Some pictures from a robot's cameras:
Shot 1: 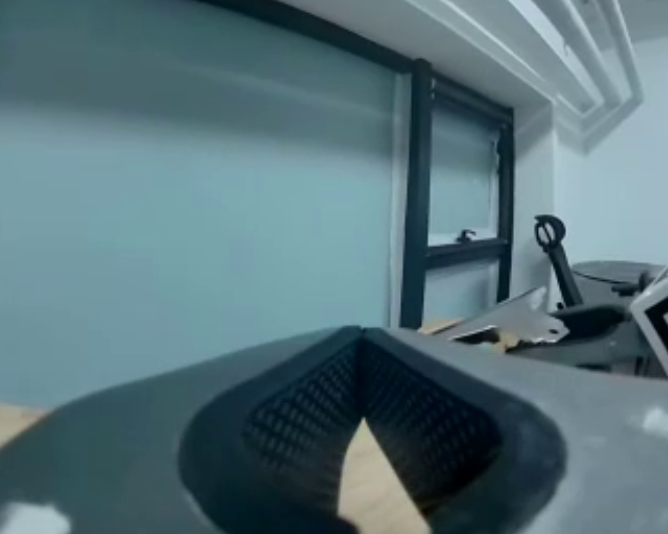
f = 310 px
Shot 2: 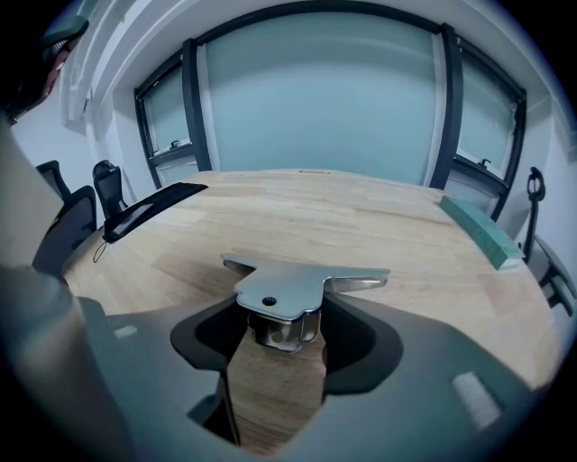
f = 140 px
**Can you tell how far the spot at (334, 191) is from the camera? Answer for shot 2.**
33 centimeters

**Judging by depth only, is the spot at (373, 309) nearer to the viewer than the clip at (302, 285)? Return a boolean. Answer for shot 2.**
true

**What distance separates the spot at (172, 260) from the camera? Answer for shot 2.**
16 centimeters

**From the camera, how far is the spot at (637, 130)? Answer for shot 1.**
161 centimeters

